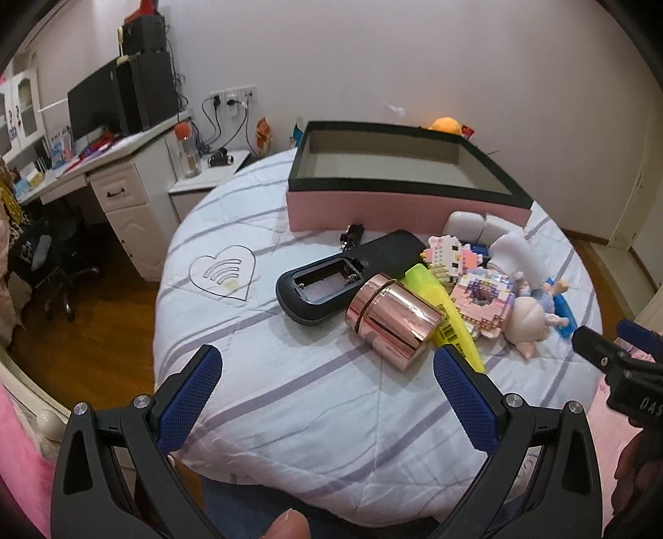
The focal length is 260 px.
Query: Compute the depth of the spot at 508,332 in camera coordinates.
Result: 0.159 metres
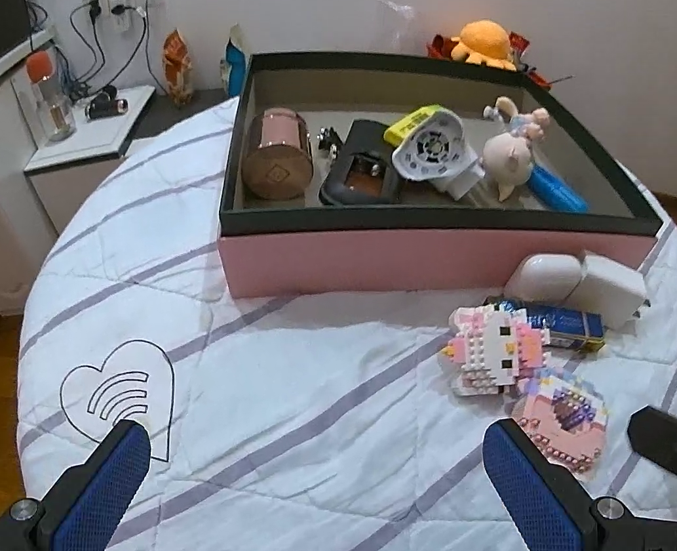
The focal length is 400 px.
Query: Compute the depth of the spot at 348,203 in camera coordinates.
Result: 0.215 metres
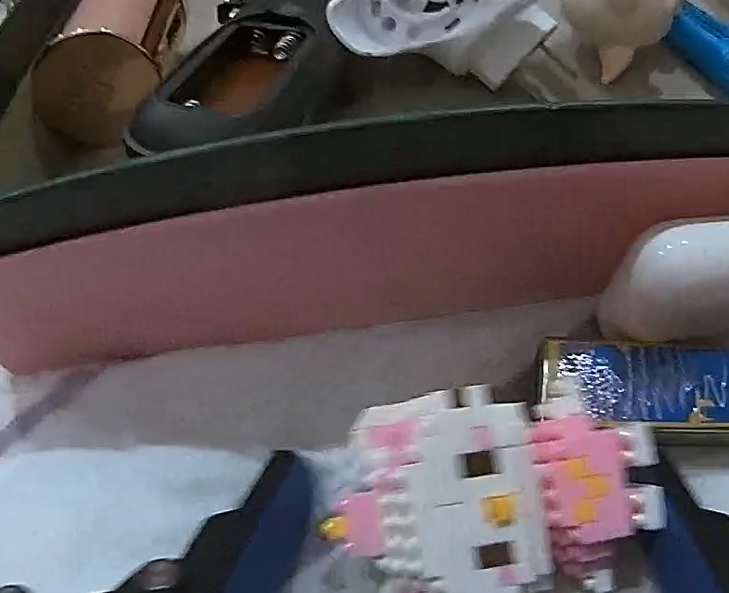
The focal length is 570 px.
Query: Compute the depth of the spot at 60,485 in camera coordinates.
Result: 0.120 metres
